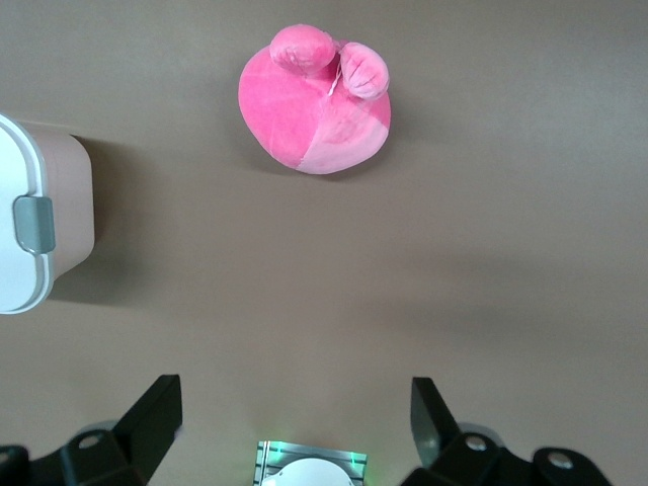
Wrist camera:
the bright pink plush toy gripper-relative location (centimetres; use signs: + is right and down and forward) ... (+0.1, -17.7, +25.4)
